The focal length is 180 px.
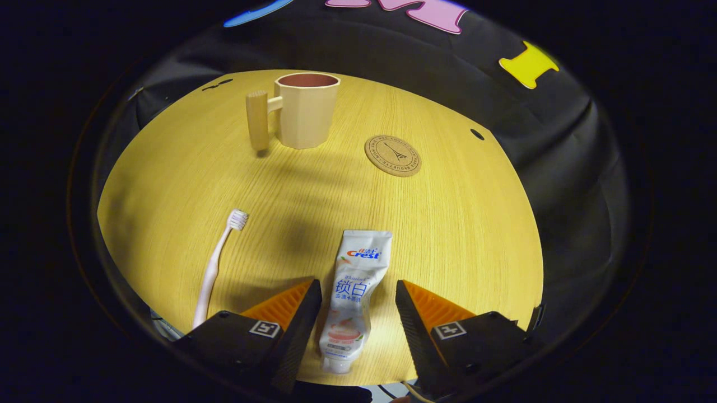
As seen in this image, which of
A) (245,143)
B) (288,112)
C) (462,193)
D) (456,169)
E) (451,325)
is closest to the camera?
(451,325)

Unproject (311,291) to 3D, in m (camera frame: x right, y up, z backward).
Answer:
(-0.036, -0.074, -0.119)

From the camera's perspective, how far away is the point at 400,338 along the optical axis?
0.428ft

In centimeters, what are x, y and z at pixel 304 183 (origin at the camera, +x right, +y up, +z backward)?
(-6.3, 3.0, -20.0)

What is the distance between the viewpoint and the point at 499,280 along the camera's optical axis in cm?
18.5

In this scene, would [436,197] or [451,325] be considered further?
[436,197]

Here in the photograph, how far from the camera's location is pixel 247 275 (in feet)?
0.440

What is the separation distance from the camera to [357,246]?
160 millimetres

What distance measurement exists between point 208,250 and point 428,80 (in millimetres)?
670

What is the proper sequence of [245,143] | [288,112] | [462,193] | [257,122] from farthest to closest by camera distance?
1. [462,193]
2. [245,143]
3. [288,112]
4. [257,122]

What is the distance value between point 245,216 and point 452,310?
200mm

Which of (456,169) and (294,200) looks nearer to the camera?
(294,200)

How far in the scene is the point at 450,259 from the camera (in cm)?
19.0

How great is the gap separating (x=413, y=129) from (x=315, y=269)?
333 mm

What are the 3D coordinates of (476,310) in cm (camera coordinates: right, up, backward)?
(15.3, -15.4, -15.7)

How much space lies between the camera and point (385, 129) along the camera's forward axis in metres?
0.297

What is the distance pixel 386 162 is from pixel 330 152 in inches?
3.15

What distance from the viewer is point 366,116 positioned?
1.011ft

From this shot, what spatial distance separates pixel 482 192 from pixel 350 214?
0.830 feet

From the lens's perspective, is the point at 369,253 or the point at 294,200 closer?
the point at 369,253

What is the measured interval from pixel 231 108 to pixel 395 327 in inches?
19.71

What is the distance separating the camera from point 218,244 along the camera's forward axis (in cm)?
13.4

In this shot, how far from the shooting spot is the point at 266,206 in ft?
0.574
